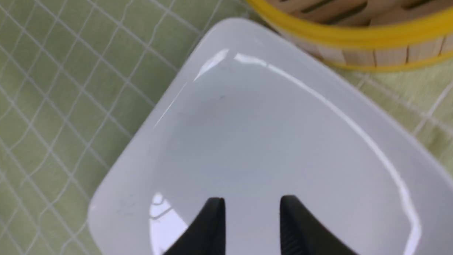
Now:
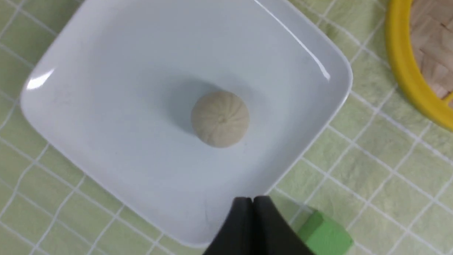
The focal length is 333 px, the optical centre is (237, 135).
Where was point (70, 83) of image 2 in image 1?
[136, 188]
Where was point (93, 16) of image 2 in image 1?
[154, 124]
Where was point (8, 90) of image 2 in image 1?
[91, 191]
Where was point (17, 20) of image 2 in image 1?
[102, 125]
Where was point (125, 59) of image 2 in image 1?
[184, 164]
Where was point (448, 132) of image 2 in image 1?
out of view
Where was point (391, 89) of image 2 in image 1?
out of view
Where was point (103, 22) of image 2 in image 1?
[164, 128]
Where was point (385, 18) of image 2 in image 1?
out of view
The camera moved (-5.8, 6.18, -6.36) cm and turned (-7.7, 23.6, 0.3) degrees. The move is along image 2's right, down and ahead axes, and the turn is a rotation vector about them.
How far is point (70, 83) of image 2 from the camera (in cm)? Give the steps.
In image 1: (136, 188)
Lens distortion: small
With the camera's turn undone = (136, 188) rotated by (7.7, -23.6, -0.3) degrees = (-44, 151)
Shift in x = -44 − 70 = -114 px
Pixels from centre = -44 − 237 = -281 px
Depth = (focal length × move right − pixels from centre × move ahead) ÷ shift = (333 × (-5.8) − (-281) × (-6.36)) ÷ (-114) = (-1931.4 − 1787.16) ÷ (-114) = -3718.56 ÷ (-114) = 32.6 cm
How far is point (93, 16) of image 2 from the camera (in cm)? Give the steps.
In image 1: (154, 124)
Lens distortion: small
With the camera's turn undone = (154, 124) rotated by (7.7, -23.6, -0.3) degrees = (-23, 71)
Shift in x = -23 − 93 = -116 px
Pixels from centre = -23 − 237 = -260 px
Depth = (focal length × move right − pixels from centre × move ahead) ÷ shift = (333 × (-5.8) − (-260) × (-6.36)) ÷ (-116) = (-1931.4 − 1653.6) ÷ (-116) = -3585 ÷ (-116) = 30.9 cm
